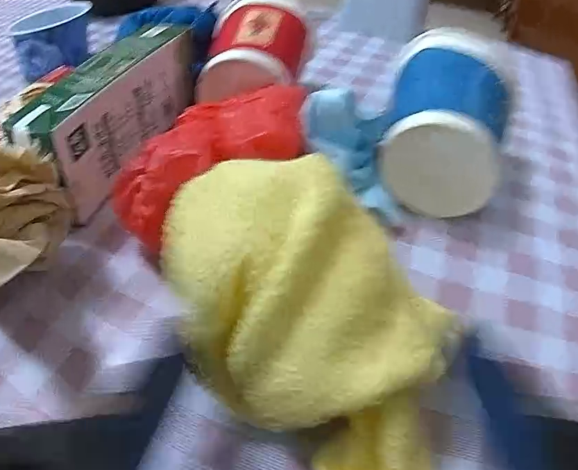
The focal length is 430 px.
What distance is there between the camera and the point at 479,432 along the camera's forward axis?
0.119 metres

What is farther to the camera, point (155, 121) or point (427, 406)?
point (155, 121)

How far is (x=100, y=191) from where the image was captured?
192 millimetres

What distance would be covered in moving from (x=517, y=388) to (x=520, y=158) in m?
0.200

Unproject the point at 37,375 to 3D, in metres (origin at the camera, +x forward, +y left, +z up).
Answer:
(0.131, 0.093, -0.052)

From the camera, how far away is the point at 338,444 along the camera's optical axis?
0.371 ft

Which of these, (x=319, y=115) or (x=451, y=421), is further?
(x=319, y=115)

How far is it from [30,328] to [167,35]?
0.175 m

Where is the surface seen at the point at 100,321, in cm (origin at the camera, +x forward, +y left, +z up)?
(15.0, 7.2, -3.3)

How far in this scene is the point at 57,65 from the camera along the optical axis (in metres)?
0.308

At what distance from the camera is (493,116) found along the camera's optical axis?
17.1 cm

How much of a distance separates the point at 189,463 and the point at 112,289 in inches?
3.08

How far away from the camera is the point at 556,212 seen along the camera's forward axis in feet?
0.644

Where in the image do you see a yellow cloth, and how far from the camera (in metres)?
[292,287], 0.094 metres

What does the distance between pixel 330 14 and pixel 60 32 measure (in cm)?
29.0

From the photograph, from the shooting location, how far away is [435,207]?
0.187 metres

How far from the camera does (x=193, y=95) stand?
0.259 m

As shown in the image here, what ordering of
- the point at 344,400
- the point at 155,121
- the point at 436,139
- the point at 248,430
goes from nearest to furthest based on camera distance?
1. the point at 344,400
2. the point at 248,430
3. the point at 436,139
4. the point at 155,121
